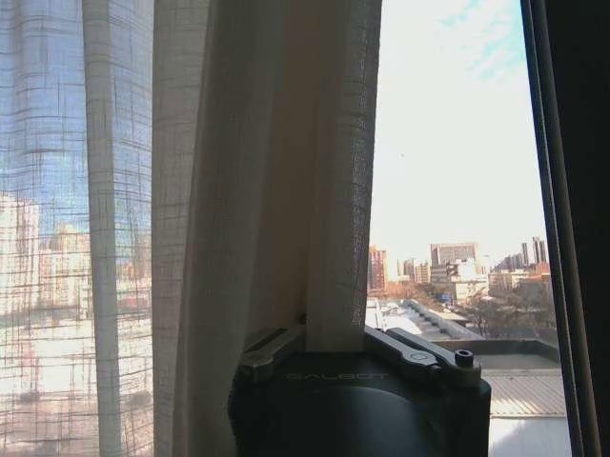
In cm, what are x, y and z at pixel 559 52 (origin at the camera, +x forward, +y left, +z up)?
(39.7, -26.8, 19.1)

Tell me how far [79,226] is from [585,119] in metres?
0.536

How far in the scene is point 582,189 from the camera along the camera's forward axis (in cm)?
38.0

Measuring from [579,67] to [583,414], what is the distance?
0.351 meters

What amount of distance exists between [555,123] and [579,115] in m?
0.024

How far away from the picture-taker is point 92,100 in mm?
400

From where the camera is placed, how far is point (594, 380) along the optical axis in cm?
36.5

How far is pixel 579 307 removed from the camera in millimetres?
371

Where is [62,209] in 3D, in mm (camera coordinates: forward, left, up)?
(394, 256, 24)

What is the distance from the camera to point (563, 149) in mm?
388

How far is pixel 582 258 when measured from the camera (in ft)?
1.229

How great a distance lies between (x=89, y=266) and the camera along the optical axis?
0.389 meters

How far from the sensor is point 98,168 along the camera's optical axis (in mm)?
392

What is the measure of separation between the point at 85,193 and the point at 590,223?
51.8 cm

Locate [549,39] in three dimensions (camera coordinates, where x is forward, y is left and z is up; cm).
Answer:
(40.1, -26.0, 20.7)

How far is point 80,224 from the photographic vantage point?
392 mm

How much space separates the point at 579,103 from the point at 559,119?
25mm
